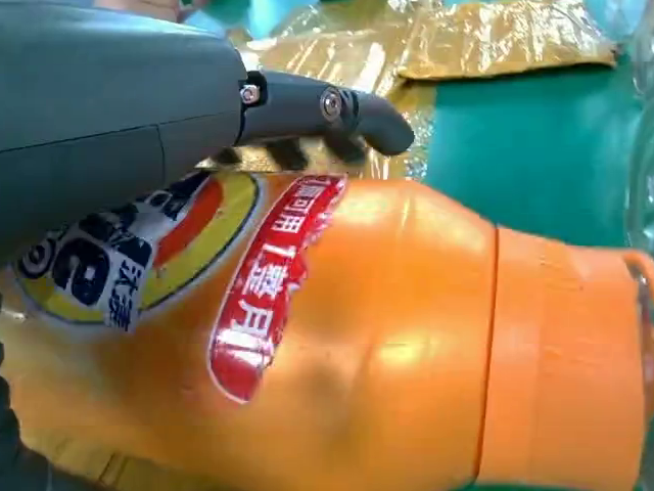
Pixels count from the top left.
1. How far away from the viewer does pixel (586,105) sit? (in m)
Approximately 0.216 metres.
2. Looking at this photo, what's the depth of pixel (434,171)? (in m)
Approximately 0.207 metres.
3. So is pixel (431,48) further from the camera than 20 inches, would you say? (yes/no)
No.
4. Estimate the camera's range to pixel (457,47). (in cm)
Approximately 27.3 centimetres.
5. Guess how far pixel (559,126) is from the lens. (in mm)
Approximately 210 millimetres.
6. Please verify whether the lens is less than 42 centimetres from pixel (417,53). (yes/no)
Yes.
